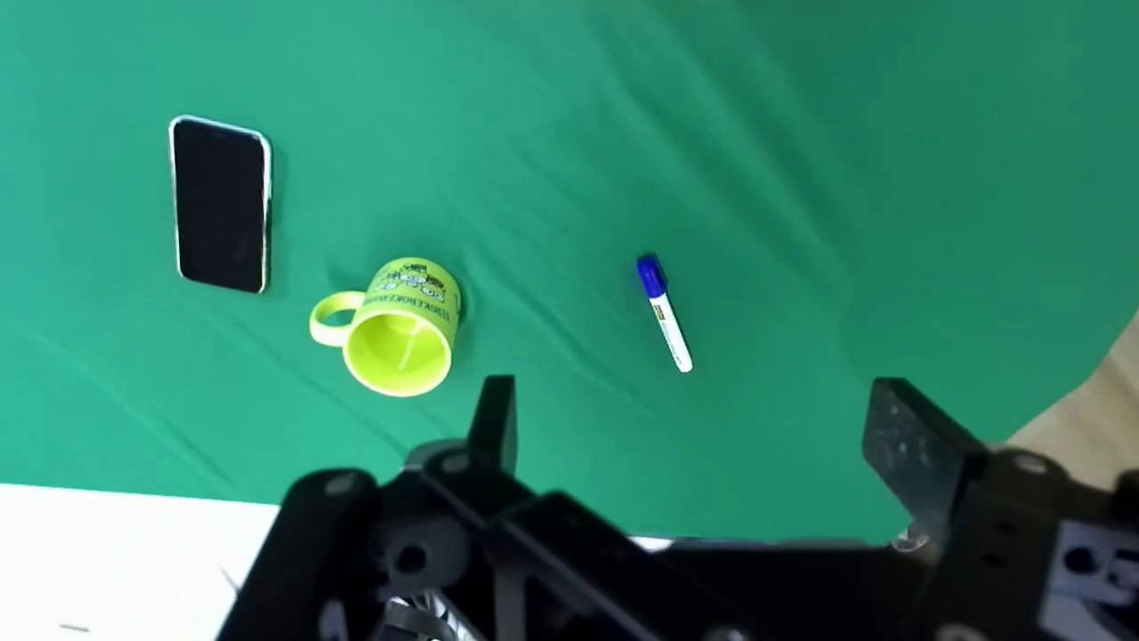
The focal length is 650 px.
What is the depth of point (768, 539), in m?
0.840
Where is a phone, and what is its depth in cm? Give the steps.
Pixel: (219, 152)
Endpoints: (174, 203), (269, 203)
Apparent span = 269 - 174 = 95 px
True span ≈ 7.7 cm
Distance = focal length * true span / apparent span = 650 * 7.7 / 95 = 52.7 cm
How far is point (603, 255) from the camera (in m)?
0.598
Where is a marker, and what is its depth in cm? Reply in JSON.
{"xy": [650, 270], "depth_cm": 59.3}
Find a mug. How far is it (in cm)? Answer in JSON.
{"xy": [397, 336], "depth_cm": 61.1}
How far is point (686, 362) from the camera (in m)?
0.655
